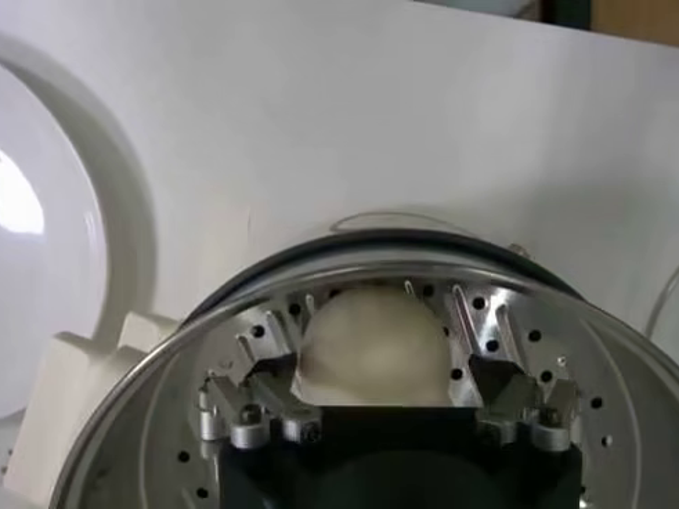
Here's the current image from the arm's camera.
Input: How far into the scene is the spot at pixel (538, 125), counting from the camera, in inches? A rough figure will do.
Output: 14
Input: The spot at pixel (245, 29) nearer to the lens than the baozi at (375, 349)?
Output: No
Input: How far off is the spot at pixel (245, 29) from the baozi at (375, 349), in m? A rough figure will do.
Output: 0.27
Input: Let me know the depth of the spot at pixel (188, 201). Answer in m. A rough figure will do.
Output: 0.38
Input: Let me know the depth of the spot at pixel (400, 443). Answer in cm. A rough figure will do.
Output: 15
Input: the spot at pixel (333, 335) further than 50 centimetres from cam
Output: No
